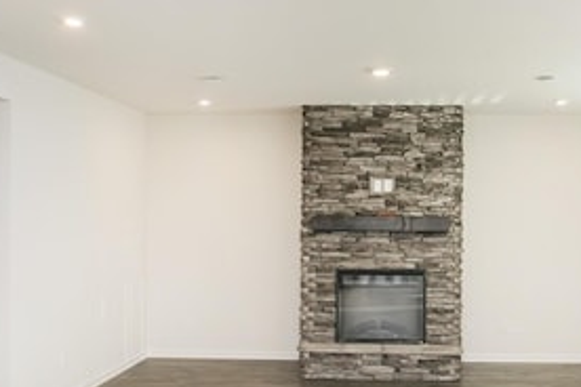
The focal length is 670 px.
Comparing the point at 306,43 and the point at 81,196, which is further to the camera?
the point at 81,196

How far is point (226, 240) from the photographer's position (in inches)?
281

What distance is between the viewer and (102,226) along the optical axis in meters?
6.21

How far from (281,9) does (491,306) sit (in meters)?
4.41

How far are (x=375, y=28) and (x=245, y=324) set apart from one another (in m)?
4.18

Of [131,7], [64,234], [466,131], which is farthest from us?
[466,131]

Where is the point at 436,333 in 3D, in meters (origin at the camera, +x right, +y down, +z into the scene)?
(1.41, 1.34, 6.24)

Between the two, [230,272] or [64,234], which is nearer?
[64,234]

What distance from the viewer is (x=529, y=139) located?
6691 millimetres

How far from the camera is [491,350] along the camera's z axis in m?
6.70

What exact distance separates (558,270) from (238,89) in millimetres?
3722

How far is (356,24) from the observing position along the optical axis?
12.0 ft

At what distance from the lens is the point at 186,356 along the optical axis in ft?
23.5

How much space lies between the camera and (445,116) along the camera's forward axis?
6.32 meters

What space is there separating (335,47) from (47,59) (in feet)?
6.67

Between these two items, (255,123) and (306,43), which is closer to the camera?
(306,43)

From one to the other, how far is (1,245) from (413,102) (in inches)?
141

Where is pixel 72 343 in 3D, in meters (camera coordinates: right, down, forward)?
(-1.75, 1.23, 5.68)

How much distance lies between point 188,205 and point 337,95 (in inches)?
87.2

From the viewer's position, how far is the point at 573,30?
3629mm

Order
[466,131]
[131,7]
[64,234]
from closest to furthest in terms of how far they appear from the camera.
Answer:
[131,7] → [64,234] → [466,131]

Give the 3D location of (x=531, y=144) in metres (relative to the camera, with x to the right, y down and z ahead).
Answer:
(2.51, -0.52, 6.69)

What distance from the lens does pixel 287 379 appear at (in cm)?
619
